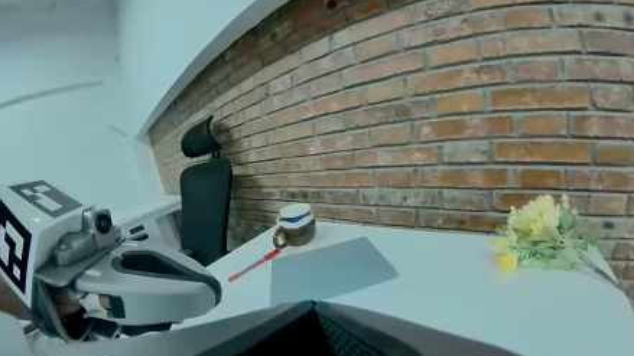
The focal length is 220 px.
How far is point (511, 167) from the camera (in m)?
0.399
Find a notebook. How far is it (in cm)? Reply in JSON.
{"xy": [329, 267], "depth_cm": 42.2}
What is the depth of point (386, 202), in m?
0.626
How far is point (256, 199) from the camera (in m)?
1.024
